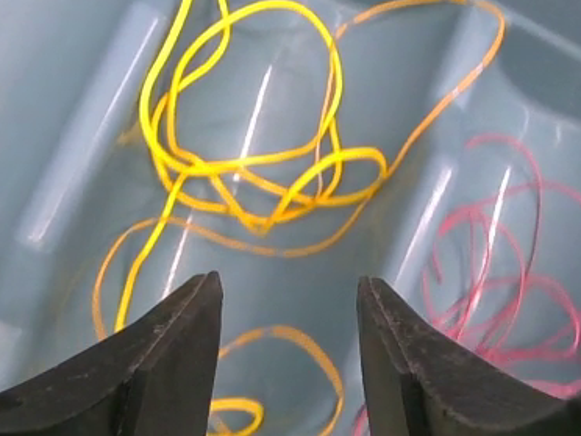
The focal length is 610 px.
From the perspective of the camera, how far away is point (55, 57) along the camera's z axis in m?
0.269

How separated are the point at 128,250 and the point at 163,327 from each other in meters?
0.157

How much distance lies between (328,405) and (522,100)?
18.5 cm

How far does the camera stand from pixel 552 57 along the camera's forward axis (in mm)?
277

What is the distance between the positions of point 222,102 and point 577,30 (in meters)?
0.158

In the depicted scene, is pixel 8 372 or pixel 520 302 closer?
pixel 8 372

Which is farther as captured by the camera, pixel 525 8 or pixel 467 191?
pixel 467 191

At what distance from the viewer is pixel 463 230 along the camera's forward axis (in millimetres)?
300

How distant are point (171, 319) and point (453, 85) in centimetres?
18.6

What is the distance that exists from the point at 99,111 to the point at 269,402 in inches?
5.22

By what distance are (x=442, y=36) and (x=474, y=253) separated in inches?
4.23

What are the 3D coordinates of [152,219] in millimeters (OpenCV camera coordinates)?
(-58, 1, 260)

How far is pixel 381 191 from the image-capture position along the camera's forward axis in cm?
25.1

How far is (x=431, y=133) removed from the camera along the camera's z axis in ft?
0.790

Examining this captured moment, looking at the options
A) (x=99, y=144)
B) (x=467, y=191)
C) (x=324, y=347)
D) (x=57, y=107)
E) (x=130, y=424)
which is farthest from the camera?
(x=467, y=191)

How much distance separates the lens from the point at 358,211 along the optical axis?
0.263 metres

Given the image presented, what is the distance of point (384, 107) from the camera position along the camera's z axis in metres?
0.274

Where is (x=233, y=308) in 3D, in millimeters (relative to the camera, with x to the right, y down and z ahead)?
(-25, 41, 275)

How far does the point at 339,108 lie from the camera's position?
0.283 m

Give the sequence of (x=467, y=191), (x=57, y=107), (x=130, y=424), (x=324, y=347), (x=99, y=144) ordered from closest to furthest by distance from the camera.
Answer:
(x=130, y=424)
(x=99, y=144)
(x=324, y=347)
(x=57, y=107)
(x=467, y=191)

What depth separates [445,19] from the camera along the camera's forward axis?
267 millimetres

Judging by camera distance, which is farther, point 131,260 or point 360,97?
point 360,97

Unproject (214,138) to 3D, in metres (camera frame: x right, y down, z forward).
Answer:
(-0.033, -0.035, 0.272)
